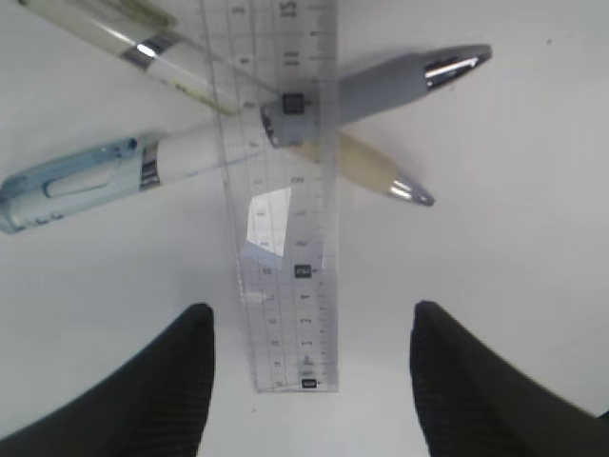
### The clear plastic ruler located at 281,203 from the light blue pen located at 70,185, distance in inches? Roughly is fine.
2 in

